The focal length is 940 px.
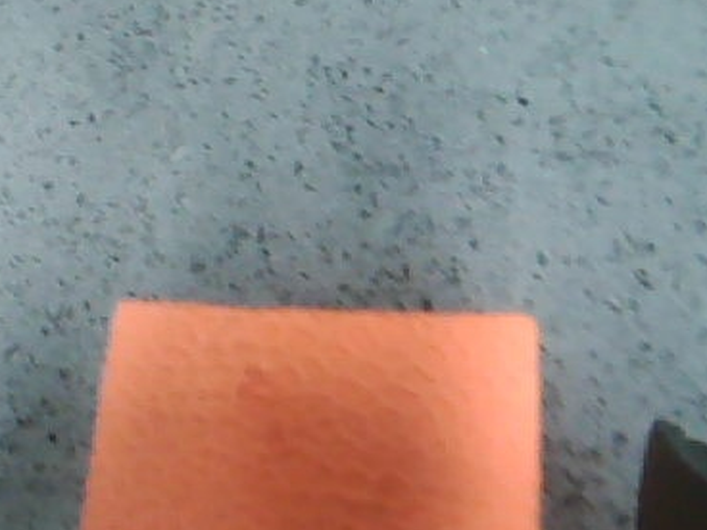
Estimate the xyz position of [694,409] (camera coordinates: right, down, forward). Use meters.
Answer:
(0.062, 0.027, 0.177)

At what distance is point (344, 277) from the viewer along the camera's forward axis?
195mm

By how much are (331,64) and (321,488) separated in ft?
0.383

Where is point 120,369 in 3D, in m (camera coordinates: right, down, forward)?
(-0.033, 0.015, 0.129)

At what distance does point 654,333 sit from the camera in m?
0.183

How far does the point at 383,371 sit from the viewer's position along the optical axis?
12.3 cm

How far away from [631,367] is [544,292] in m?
0.021

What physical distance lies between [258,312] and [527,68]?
0.334 ft

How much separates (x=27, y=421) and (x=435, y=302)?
0.089m

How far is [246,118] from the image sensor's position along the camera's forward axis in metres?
0.210

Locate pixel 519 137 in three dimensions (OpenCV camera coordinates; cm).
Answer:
(3.4, -2.6, 19.9)

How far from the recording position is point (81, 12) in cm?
22.5

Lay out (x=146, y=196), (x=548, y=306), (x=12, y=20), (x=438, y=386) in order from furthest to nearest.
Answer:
(x=12, y=20) → (x=146, y=196) → (x=548, y=306) → (x=438, y=386)

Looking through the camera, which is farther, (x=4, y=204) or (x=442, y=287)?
(x=4, y=204)

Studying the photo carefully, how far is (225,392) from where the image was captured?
0.412ft

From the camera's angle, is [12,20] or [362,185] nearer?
[362,185]

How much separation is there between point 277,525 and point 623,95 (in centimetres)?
12.3

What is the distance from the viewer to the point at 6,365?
0.656ft

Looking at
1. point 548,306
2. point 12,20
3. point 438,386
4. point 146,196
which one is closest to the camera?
point 438,386

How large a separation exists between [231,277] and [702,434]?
0.315 feet

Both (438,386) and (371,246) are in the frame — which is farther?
(371,246)

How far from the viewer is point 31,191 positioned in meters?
0.212

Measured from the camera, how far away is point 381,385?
0.403ft
